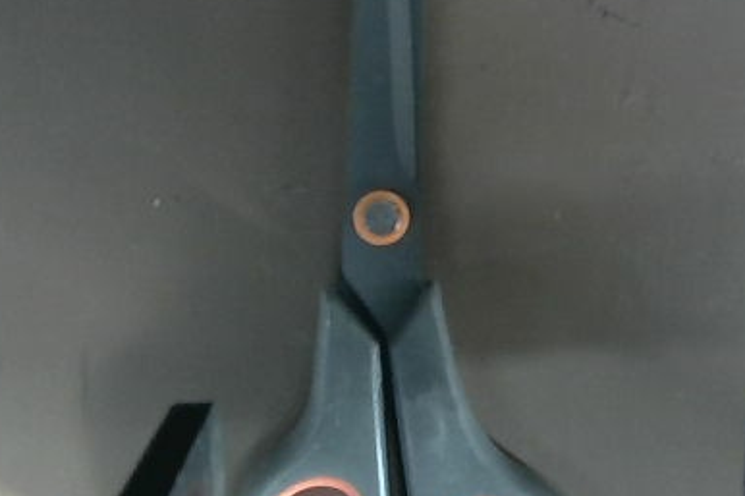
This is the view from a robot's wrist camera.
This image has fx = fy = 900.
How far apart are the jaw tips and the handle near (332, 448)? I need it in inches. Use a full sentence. The gap from the gripper tips to the handle near (332, 448) is around 1.4 in.
